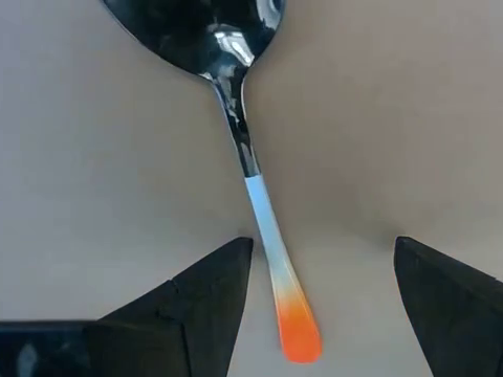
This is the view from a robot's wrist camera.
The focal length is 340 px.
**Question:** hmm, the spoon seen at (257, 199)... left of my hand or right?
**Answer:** left

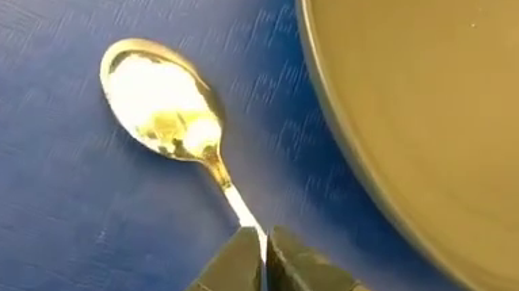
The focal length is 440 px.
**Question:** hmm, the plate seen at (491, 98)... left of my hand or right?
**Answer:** right

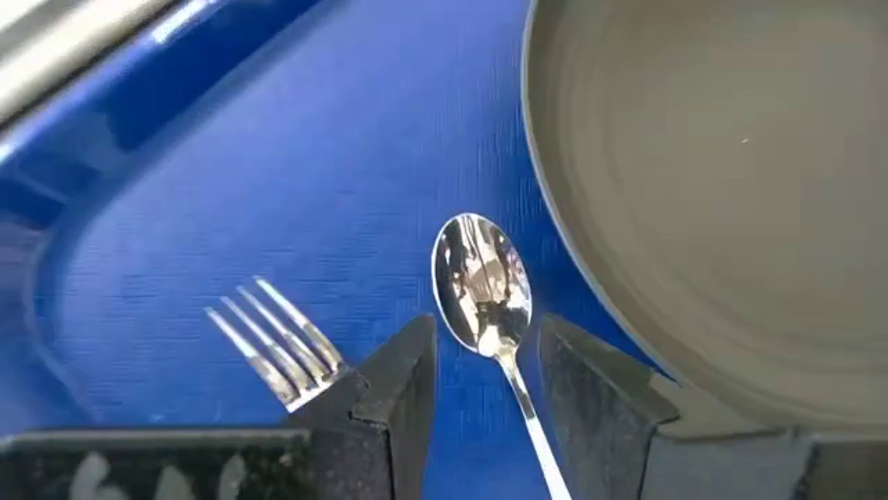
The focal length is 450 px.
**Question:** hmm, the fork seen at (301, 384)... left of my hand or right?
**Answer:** left

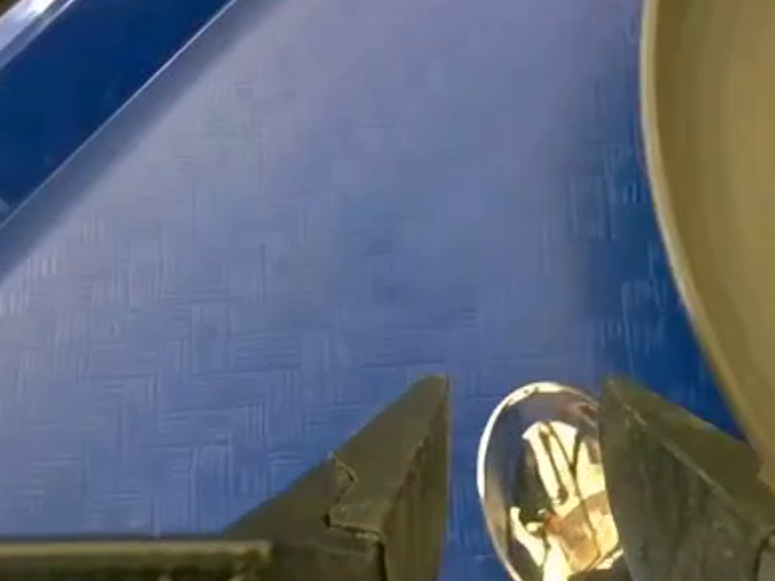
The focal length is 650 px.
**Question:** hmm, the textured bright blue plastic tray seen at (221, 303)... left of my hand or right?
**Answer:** left

